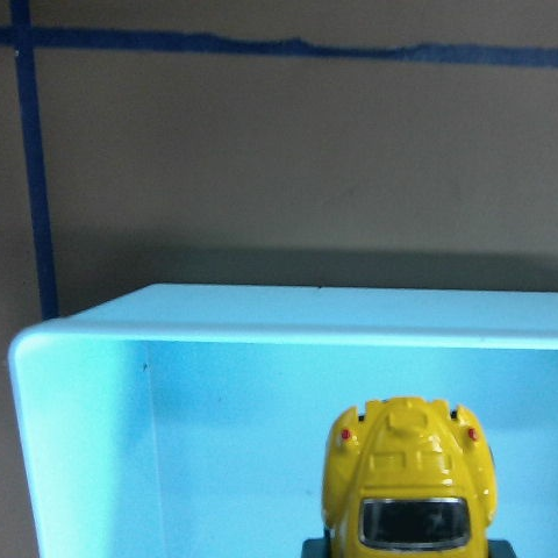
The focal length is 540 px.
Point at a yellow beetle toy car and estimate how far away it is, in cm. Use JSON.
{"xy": [408, 488], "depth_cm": 12.7}
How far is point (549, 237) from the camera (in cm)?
29.0
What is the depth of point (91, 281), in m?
0.298
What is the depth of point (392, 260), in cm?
29.4
